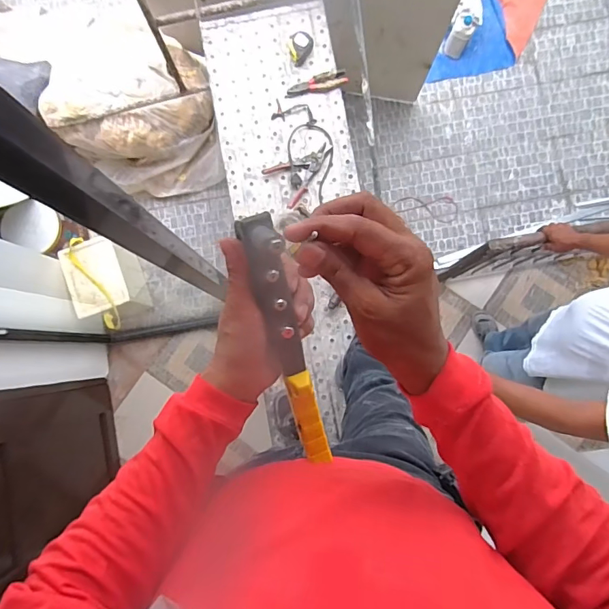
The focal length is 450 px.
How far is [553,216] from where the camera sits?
93.46 inches

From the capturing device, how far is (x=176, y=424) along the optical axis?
0.36 metres

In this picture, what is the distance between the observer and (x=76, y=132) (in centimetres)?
205.6

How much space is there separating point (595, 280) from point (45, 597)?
8.496 ft

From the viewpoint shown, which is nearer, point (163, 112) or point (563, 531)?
point (563, 531)

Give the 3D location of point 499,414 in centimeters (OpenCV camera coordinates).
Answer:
(13.4, 7.5, 30.7)

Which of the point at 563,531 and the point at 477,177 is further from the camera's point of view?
the point at 477,177

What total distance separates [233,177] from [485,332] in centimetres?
148.0

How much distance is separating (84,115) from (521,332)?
6.987 feet

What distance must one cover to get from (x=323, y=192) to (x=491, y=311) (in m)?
1.32

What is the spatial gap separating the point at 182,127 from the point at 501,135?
168.6 cm

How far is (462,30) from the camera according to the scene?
90.03 inches

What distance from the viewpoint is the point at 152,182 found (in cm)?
232.4

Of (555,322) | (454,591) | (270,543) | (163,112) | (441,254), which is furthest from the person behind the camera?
(441,254)

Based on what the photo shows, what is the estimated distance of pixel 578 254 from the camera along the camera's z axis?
90.09 inches

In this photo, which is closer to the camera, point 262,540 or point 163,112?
point 262,540

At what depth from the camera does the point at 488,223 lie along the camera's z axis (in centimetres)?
238.6

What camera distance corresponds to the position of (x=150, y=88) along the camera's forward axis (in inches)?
82.56

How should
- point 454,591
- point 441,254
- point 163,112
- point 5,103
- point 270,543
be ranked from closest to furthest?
point 454,591, point 270,543, point 5,103, point 163,112, point 441,254

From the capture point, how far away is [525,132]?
244.3 centimetres

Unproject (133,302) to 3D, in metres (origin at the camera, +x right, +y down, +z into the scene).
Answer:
(-0.868, -0.009, 2.280)

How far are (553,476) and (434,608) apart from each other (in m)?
0.12

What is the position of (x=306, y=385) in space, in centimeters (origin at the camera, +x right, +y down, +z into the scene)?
(0.2, 7.0, 39.0)
